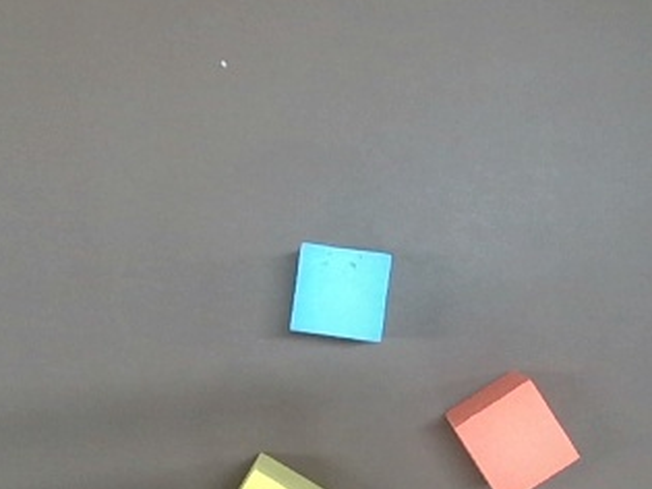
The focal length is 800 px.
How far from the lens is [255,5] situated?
0.602 metres

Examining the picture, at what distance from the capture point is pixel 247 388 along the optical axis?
585 mm

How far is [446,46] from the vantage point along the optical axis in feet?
1.968

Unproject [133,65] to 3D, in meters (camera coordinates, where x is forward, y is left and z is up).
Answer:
(0.600, 0.143, 0.132)

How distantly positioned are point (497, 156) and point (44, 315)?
355mm

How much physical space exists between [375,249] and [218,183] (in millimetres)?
126

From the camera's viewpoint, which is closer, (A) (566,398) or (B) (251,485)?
(B) (251,485)

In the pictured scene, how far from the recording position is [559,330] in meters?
0.588

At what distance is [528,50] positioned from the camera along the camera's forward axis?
0.600 m

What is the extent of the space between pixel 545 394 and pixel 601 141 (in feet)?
0.623

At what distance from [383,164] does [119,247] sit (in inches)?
8.06

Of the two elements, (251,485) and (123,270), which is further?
(123,270)

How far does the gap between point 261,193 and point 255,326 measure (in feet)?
0.320

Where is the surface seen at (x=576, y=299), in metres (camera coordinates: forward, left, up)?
(0.589, -0.184, -0.041)

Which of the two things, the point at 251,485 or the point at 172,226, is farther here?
the point at 172,226

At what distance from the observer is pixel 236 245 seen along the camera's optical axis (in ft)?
1.940

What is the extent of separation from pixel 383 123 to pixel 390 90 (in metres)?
0.025

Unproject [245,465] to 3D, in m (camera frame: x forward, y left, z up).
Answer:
(0.582, 0.060, -0.163)

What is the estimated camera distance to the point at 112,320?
1.930ft

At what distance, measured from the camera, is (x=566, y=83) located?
0.598 metres

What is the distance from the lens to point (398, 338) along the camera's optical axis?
23.13 inches
